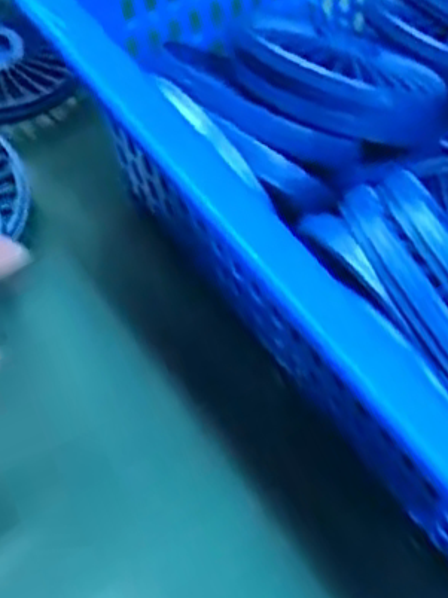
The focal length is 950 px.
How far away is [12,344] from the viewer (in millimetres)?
366

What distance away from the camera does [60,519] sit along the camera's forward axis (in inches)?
13.11

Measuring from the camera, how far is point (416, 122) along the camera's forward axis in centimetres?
37.0

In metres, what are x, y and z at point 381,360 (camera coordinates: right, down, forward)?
(0.049, 0.019, 0.296)

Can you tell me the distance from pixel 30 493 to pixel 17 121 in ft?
0.521

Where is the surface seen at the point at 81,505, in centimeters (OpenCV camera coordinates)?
(-5.0, 7.2, 33.7)

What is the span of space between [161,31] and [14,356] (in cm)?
14.2

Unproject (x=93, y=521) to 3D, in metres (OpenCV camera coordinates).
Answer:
(-0.045, 0.077, 0.334)

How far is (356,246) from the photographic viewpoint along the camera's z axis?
29.9cm

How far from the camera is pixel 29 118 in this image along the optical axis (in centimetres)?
40.4

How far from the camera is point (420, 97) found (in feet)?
1.195

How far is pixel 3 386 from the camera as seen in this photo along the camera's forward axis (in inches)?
13.91

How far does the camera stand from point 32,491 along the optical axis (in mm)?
337

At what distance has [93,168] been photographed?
1.333ft
